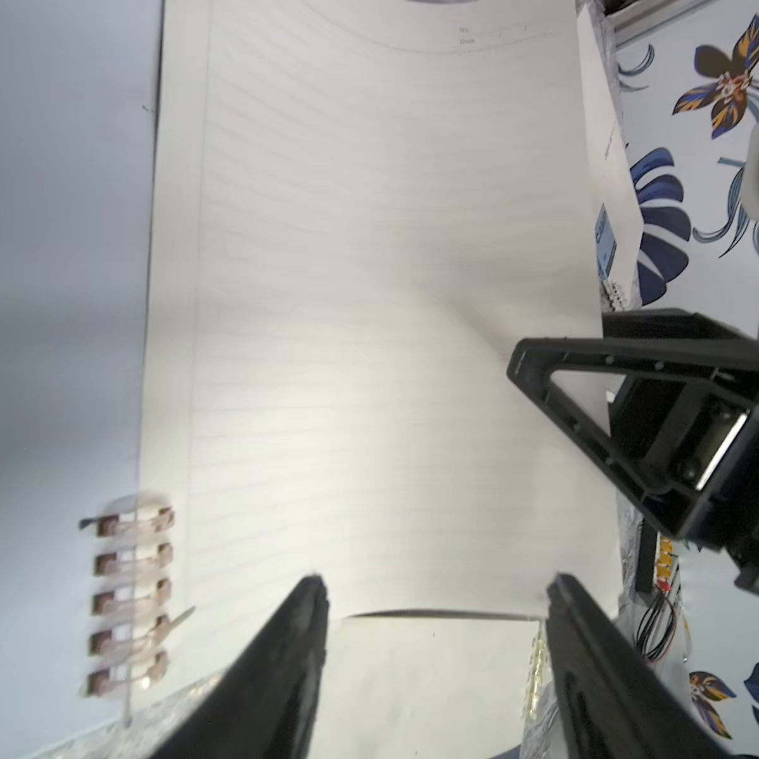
Q: Before grasping the page @ 372,180, what lateral and vertical alignment move is needed? No need to be exact. Say it as you would aloud.
A: Left: three centimetres, up: seven centimetres
